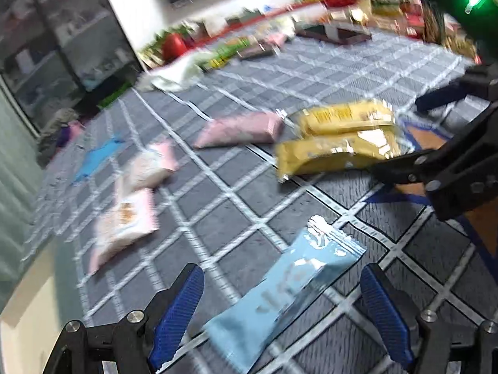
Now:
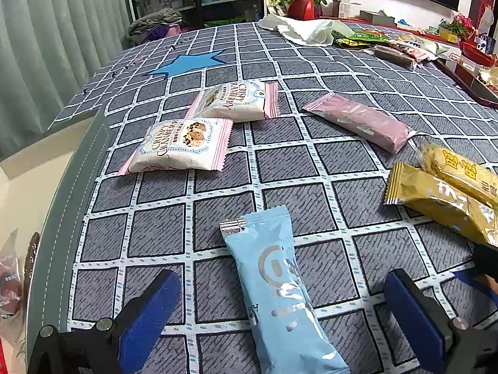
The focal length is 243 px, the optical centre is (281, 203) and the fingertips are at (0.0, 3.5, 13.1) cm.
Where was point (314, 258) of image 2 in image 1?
[245, 251]
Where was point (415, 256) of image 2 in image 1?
[322, 207]
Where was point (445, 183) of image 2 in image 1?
[324, 138]
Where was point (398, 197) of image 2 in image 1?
[286, 173]
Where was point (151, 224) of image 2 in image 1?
[132, 293]
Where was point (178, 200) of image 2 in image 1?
[140, 266]
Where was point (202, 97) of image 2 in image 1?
[122, 181]
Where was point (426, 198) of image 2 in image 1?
[308, 160]
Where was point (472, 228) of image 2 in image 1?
[362, 158]
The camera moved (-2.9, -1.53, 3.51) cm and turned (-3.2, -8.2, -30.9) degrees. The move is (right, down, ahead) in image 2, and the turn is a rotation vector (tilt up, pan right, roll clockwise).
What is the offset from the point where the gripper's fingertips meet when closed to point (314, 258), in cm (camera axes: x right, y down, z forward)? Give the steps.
Same point in image 1: (245, 251)
Lens distortion: small
Corrected for the turn = (245, 251) rotated by (3.2, 8.2, 30.9) degrees = (263, 221)
Disparity in x = 263 - 314 = -51 px
Pixels from centre = 263 - 281 = -18 px
Depth = (focal length * move right - pixels from centre * move ahead) / disparity = (243 * (-2.9) - (-18) * 3.51) / (-51) = (-704.7 - (-63.18)) / (-51) = -641.52 / (-51) = 12.6 cm
Right of the camera: about 1.8 cm
Down from the camera: about 3.0 cm
Offset = (right, down, depth) - fingertips = (1.8, 3.0, 12.6) - (0.0, 3.5, 13.1) = (1.8, -0.5, -0.5) cm
Between the fingers? yes
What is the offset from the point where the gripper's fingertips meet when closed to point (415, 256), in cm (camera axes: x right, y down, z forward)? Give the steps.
Same point in image 1: (322, 207)
Lens distortion: too large to triangulate
Depth: about 11.5 cm
Right of the camera: about 7.3 cm
Down from the camera: about 2.9 cm
Offset = (right, down, depth) - fingertips = (7.3, 2.9, 11.5) - (0.0, 3.5, 13.1) = (7.3, -0.6, -1.6) cm
Between the fingers? no
